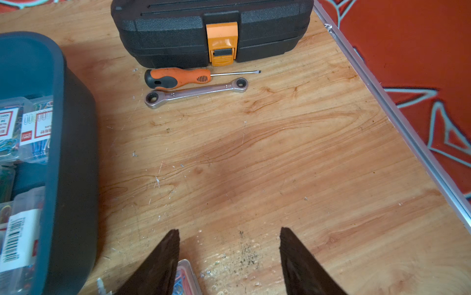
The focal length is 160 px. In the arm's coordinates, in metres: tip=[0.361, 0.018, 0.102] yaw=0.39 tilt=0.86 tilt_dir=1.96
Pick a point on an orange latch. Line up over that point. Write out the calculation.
Orange latch: pixel (223, 33)
Spot straight below the gripper: (231, 229)
Offset right in the picture ≈ -0.011 m
Offset up in the picture ≈ 0.196 m
Picture right, in the arm's axes = (cos(yaw), sin(yaw)) = (cos(0.39), sin(0.39)) = (0.925, 0.380)
Picture up, in the arm's axes = (-sin(yaw), cos(yaw)) = (-0.380, 0.925)
Move = offset right × picture right + offset up × picture up = -0.011 × (0.925, 0.380) + 0.196 × (-0.380, 0.925) = (-0.085, 0.177) m
Target = tip + move = (0.361, 0.018) + (-0.085, 0.177) = (0.276, 0.195) m
Distance to move = √((-0.085)² + 0.177²) = 0.196 m
Lined up already (within 0.02 m)? 0.196 ≥ 0.02, so no
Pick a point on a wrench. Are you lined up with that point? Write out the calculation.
Wrench: pixel (157, 97)
Spot straight below the gripper: (231, 229)
Offset right in the picture ≈ -0.099 m
Offset up in the picture ≈ 0.146 m
Picture right, in the arm's axes = (cos(yaw), sin(yaw)) = (cos(0.39), sin(0.39)) = (0.925, 0.380)
Picture up, in the arm's axes = (-sin(yaw), cos(yaw)) = (-0.380, 0.925)
Move = offset right × picture right + offset up × picture up = -0.099 × (0.925, 0.380) + 0.146 × (-0.380, 0.925) = (-0.147, 0.097) m
Target = tip + move = (0.361, 0.018) + (-0.147, 0.097) = (0.214, 0.115) m
Distance to move = √((-0.147)² + 0.097²) = 0.176 m
Lined up (within 0.02 m)? 0.176 ≥ 0.02, so no
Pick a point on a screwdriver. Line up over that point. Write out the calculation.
Screwdriver: pixel (169, 78)
Spot straight below the gripper: (231, 229)
Offset right in the picture ≈ -0.081 m
Offset up in the picture ≈ 0.163 m
Picture right, in the arm's axes = (cos(yaw), sin(yaw)) = (cos(0.39), sin(0.39)) = (0.925, 0.380)
Picture up, in the arm's axes = (-sin(yaw), cos(yaw)) = (-0.380, 0.925)
Move = offset right × picture right + offset up × picture up = -0.081 × (0.925, 0.380) + 0.163 × (-0.380, 0.925) = (-0.137, 0.120) m
Target = tip + move = (0.361, 0.018) + (-0.137, 0.120) = (0.224, 0.138) m
Distance to move = √((-0.137)² + 0.120²) = 0.182 m
Lined up already (within 0.02 m)? 0.182 ≥ 0.02, so no
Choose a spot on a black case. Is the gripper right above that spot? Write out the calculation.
Black case: pixel (161, 27)
Spot straight below the gripper: (231, 229)
Offset right in the picture ≈ -0.080 m
Offset up in the picture ≈ 0.191 m
Picture right, in the arm's axes = (cos(yaw), sin(yaw)) = (cos(0.39), sin(0.39)) = (0.925, 0.380)
Picture up, in the arm's axes = (-sin(yaw), cos(yaw)) = (-0.380, 0.925)
Move = offset right × picture right + offset up × picture up = -0.080 × (0.925, 0.380) + 0.191 × (-0.380, 0.925) = (-0.147, 0.146) m
Target = tip + move = (0.361, 0.018) + (-0.147, 0.146) = (0.214, 0.164) m
Distance to move = √((-0.147)² + 0.146²) = 0.207 m
Lined up (within 0.02 m)? 0.207 ≥ 0.02, so no
